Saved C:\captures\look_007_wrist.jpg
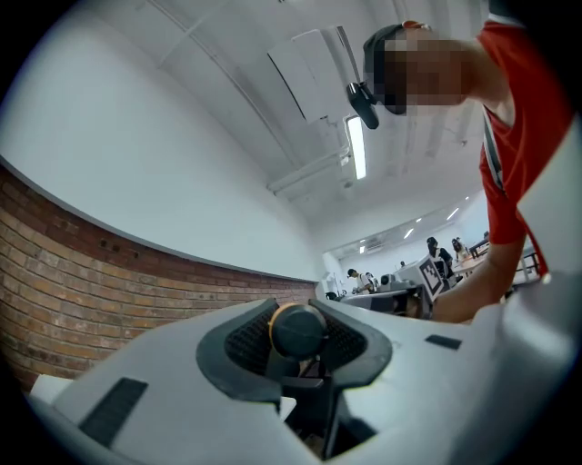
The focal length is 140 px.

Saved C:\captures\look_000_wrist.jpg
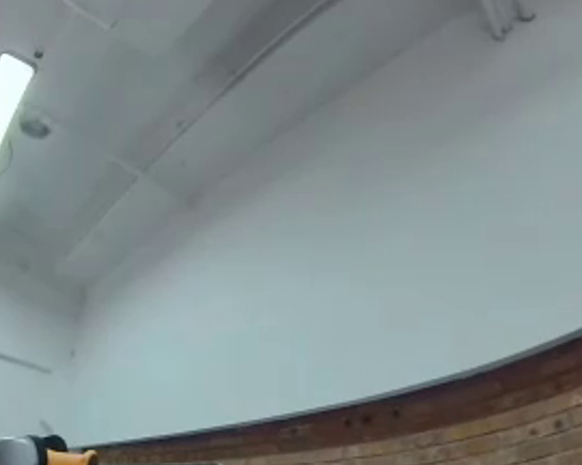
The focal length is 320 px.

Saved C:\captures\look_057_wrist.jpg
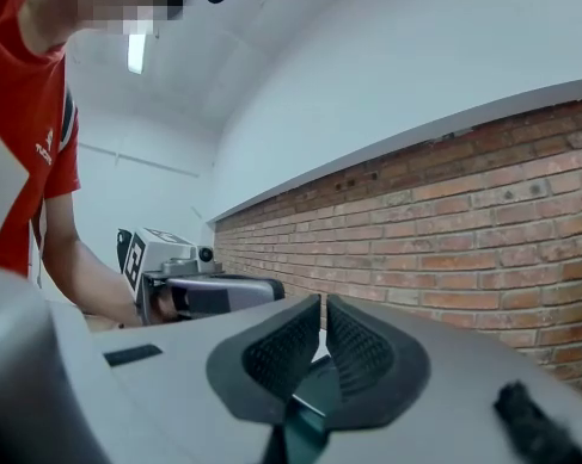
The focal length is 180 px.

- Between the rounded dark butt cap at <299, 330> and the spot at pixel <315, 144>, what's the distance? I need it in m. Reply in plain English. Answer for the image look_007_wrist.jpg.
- I'd say 2.65 m.
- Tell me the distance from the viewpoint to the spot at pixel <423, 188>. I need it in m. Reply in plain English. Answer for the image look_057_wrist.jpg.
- Somewhere near 0.50 m.
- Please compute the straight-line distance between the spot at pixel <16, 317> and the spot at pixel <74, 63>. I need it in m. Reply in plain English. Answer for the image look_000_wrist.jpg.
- roughly 2.24 m
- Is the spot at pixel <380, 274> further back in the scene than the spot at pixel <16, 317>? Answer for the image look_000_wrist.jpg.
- nope
